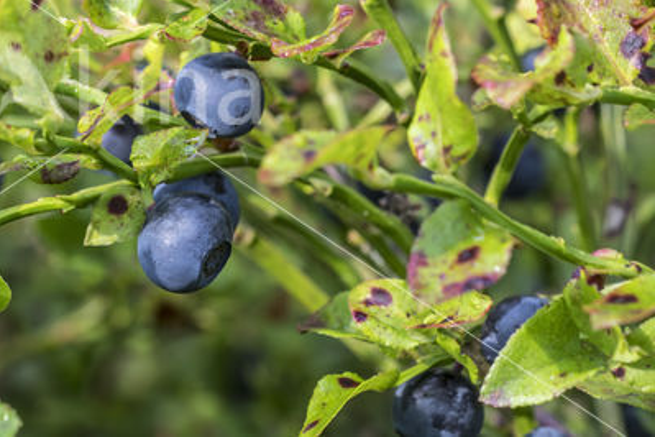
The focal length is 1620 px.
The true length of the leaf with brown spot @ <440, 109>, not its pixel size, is 0.013 metres.
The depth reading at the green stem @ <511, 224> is 0.129 metres.
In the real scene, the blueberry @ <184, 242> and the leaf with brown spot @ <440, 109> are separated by 0.024 metres, point to point.
